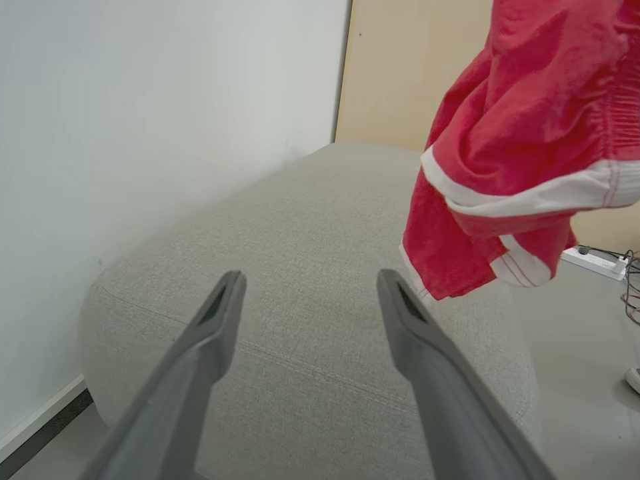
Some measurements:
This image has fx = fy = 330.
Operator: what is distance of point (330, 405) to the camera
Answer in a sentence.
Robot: I'd say 30.1 centimetres.
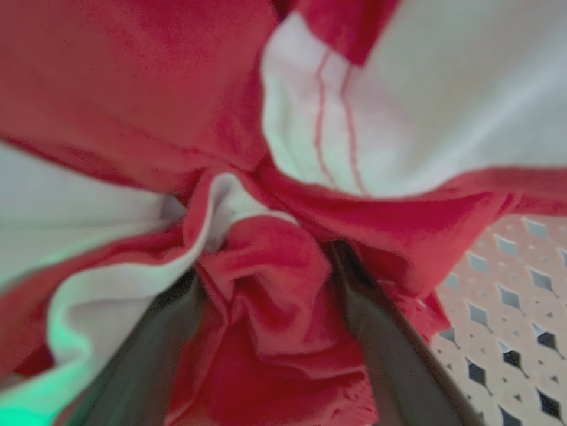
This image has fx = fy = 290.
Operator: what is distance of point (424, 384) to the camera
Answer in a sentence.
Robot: I'd say 5.8 centimetres.
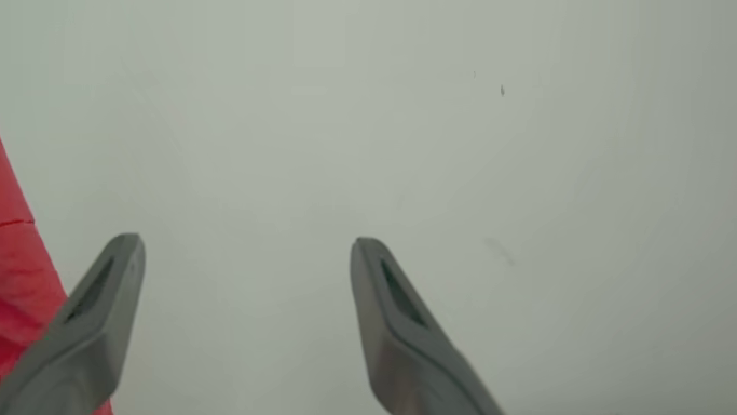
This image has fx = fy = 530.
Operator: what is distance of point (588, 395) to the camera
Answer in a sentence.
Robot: I'd say 62.2 centimetres.
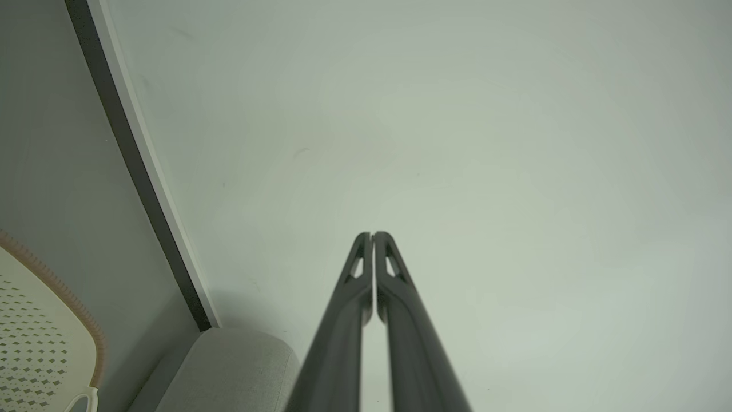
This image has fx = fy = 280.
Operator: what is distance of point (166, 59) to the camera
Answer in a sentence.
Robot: I'd say 48.0 centimetres.
